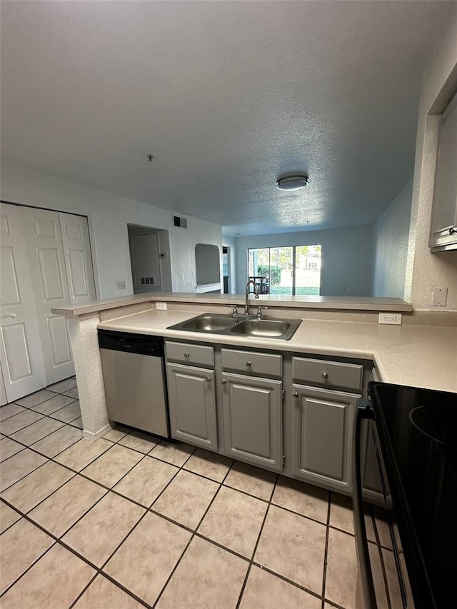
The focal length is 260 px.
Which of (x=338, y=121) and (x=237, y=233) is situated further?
(x=237, y=233)

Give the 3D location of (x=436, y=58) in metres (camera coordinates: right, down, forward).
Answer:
(1.06, -1.26, 1.31)

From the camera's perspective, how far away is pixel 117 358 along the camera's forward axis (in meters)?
1.96

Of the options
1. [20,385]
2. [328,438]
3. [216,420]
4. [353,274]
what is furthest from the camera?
[353,274]

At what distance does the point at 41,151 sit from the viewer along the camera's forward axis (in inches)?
91.6

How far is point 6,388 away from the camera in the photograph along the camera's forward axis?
8.50 feet

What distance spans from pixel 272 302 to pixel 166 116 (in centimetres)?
157

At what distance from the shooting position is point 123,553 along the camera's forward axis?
4.01 feet

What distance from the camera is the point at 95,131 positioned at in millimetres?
2021

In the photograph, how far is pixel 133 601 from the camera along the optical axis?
1.05m

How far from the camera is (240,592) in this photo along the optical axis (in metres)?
1.07

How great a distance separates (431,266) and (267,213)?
396 cm

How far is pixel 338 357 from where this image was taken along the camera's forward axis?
1.31 metres

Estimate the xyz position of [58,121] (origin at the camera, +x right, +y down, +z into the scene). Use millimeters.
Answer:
(-1242, -1344, 1873)

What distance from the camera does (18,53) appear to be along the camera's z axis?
129 centimetres

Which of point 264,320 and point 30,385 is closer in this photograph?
point 264,320

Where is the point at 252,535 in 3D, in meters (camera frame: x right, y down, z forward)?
(0.12, 1.17, 1.29)

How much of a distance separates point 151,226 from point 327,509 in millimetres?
4232

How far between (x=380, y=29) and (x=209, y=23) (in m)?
0.80

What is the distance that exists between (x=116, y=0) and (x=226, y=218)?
4645mm

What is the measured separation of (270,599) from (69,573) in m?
0.89

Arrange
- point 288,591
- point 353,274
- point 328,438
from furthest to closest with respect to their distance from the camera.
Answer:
point 353,274 > point 328,438 > point 288,591

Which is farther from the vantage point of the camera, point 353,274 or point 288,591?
point 353,274
